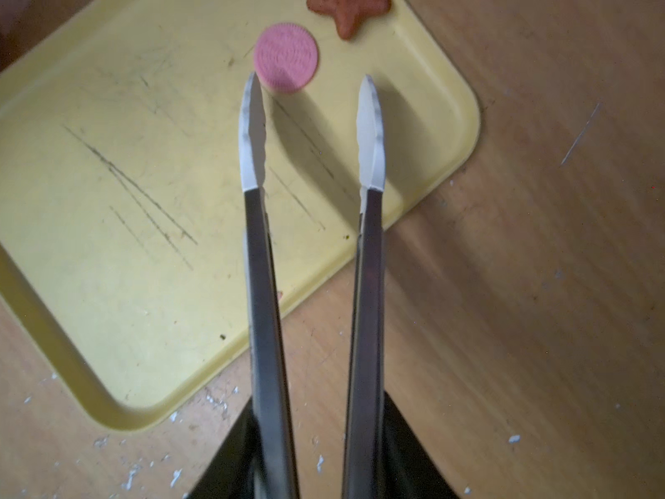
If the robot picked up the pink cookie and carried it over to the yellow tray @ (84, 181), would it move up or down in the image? down
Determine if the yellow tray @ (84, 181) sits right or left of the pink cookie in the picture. left
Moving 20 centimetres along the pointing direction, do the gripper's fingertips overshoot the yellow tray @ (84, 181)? yes
